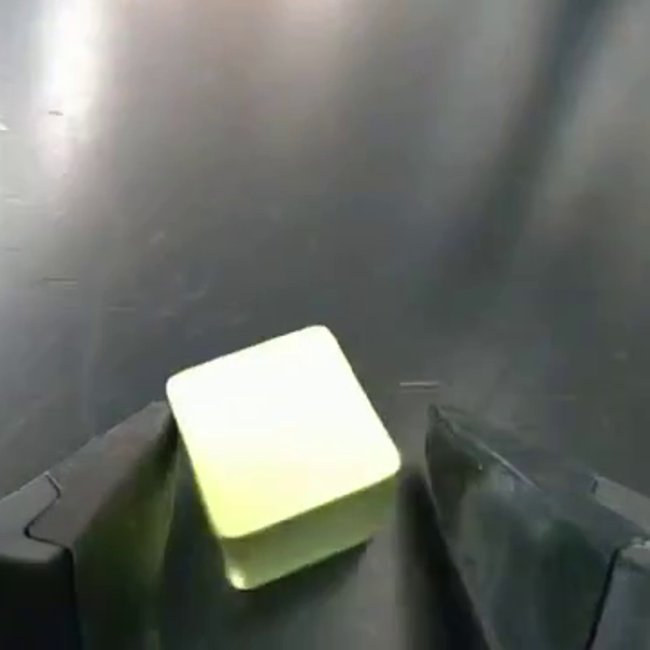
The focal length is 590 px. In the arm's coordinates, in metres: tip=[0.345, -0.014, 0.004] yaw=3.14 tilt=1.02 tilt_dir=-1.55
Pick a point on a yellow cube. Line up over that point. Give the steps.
Yellow cube: pixel (284, 450)
Going straight down, the gripper lands at: (309, 432)
Gap right in the picture ~ -0.005 m
Gap up in the picture ~ -0.010 m
Picture right, in the arm's axes = (cos(yaw), sin(yaw)) = (cos(3.14), sin(3.14)) = (-1.000, 0.002)
Picture up, in the arm's axes = (-sin(yaw), cos(yaw)) = (-0.002, -1.000)
Move = gap right * picture right + gap up * picture up = -0.005 * (-1.000, 0.002) + (-0.010) * (-0.002, -1.000) = (0.005, 0.010) m
Goal = tip + move = (0.345, -0.014) + (0.005, 0.010) = (0.350, -0.004) m
Length of the move = sqrt(0.005**2 + 0.010**2) = 0.011 m
Lined up already (within 0.02 m)? 0.011 < 0.02, so yes
